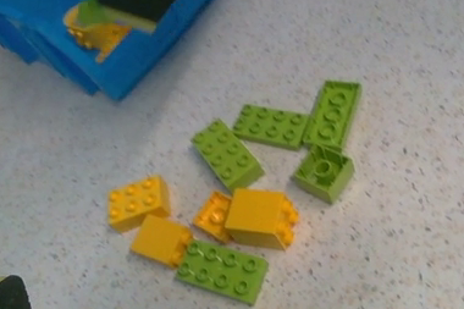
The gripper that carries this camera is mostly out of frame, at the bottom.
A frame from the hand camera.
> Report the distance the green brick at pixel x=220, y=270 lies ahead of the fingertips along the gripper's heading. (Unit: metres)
Around 0.190 metres to go.
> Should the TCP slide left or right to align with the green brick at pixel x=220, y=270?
Left for the green brick at pixel x=220, y=270.
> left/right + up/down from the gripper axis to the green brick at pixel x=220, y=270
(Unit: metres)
It's 0.025 metres to the left and 0.172 metres down.
